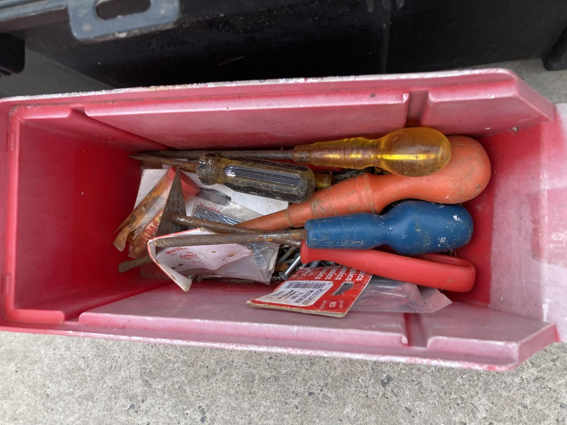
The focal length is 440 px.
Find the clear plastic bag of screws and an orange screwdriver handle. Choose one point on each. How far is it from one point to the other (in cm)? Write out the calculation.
Clear plastic bag of screws: at (399, 297), depth ~ 30.6 cm
Orange screwdriver handle: at (390, 190), depth ~ 30.8 cm
Difference in the image plane ~ 7.5 cm
Depth difference = 30.8 - 30.6 = 0.2 cm
Distance = sqrt(difference in the image plane**2 + depth difference**2) = sqrt(7.5**2 + 0.2**2) = 7.5 cm
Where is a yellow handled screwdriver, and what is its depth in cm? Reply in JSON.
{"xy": [358, 152], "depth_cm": 29.3}
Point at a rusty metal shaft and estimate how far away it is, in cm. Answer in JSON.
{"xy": [231, 238], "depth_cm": 33.5}
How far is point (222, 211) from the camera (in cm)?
40.4
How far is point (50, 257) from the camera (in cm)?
32.8
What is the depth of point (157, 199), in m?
0.40
